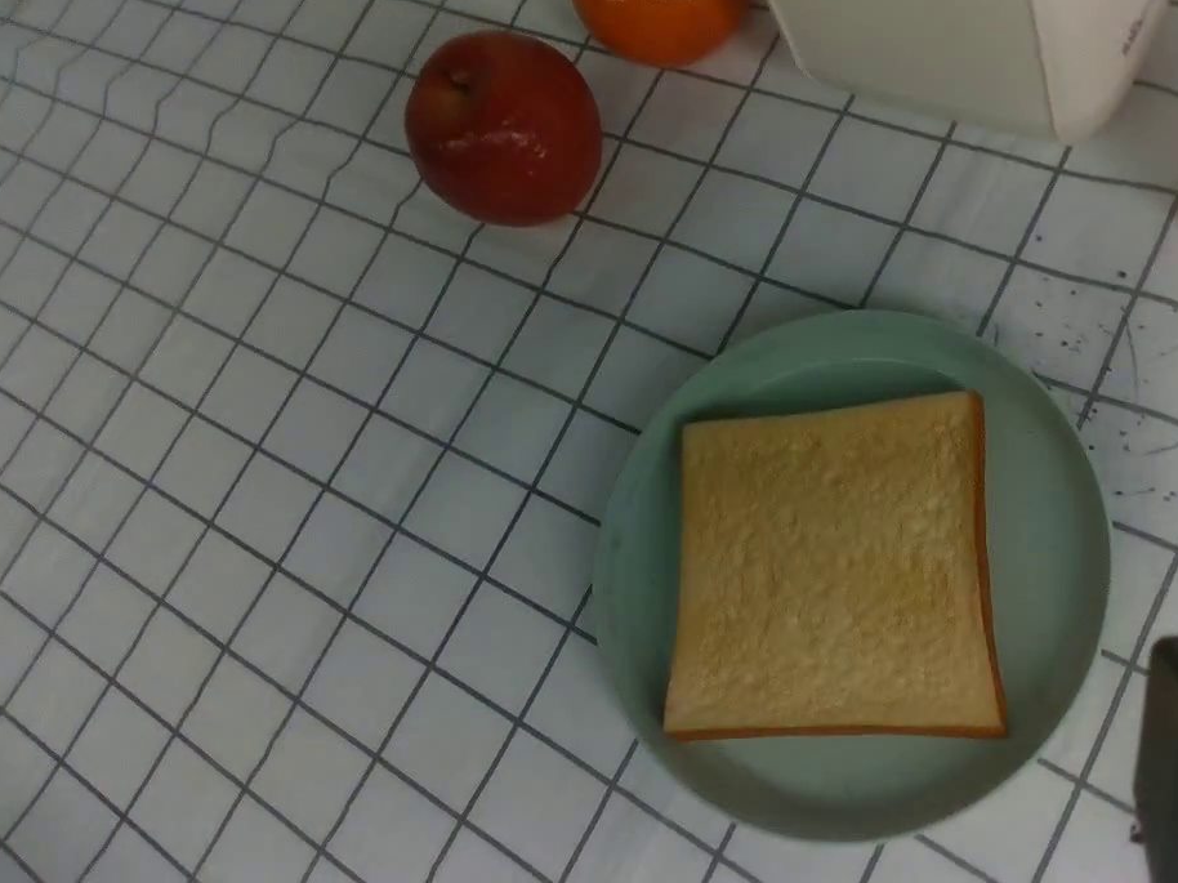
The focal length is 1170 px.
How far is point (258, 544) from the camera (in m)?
0.553
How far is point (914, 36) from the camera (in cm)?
40.8
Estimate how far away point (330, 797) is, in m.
0.488
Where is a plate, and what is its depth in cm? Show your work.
Position in the image: (868, 788)
Endpoints: (719, 809), (984, 344)
Size in the image = √((984 - 719)² + (809 - 344)²) = 535 px
Real size ≈ 18.9 cm
Depth = focal length × real size / size in the image = 1170 × 18.9 / 535 = 41.3 cm
